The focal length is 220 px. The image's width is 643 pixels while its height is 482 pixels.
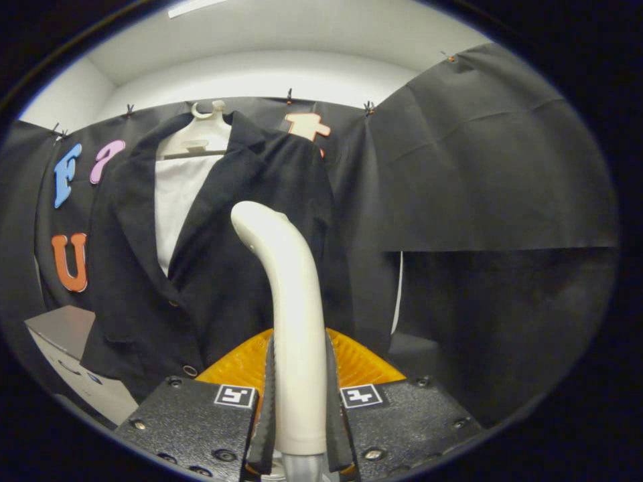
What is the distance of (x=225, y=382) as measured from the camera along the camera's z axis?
0.225ft

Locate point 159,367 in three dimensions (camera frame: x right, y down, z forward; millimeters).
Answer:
(-221, 205, 180)

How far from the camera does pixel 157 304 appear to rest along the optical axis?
0.665 feet

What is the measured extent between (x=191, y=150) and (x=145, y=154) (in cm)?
8.0

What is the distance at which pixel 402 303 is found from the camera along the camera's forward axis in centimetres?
83.6

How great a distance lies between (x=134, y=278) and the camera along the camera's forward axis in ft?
0.64

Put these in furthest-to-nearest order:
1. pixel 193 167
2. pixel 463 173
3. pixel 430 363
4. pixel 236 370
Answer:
pixel 430 363
pixel 463 173
pixel 193 167
pixel 236 370

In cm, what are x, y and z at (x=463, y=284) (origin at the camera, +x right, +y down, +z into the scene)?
(43.7, 14.6, 53.8)

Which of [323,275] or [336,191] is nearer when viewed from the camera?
[323,275]

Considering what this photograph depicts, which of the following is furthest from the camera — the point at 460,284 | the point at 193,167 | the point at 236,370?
the point at 460,284

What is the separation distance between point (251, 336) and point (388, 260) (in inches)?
27.91

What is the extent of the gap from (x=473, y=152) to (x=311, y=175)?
456mm

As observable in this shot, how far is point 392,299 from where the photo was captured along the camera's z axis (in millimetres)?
846

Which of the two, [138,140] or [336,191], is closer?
[138,140]

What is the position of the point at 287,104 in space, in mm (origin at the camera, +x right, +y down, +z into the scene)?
(-141, -741, 806)

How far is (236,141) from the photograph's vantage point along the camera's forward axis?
0.886 feet

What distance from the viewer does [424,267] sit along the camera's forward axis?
72.6 centimetres

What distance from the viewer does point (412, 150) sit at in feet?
2.09

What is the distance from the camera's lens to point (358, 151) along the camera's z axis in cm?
90.6

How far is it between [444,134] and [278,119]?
2.238 feet

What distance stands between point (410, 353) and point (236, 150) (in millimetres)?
956

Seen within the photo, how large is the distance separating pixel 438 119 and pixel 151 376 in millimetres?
959

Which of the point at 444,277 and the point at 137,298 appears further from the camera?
the point at 444,277
